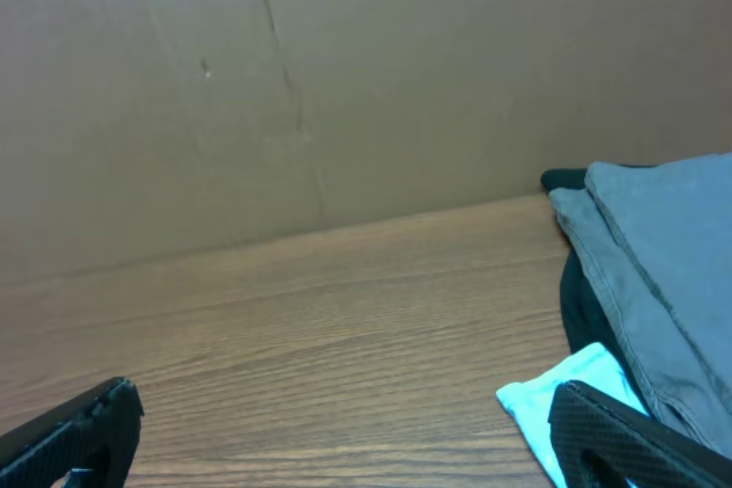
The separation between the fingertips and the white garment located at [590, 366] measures 276 mm.
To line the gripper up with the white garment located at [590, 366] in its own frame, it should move 170 mm right and 134 mm down.
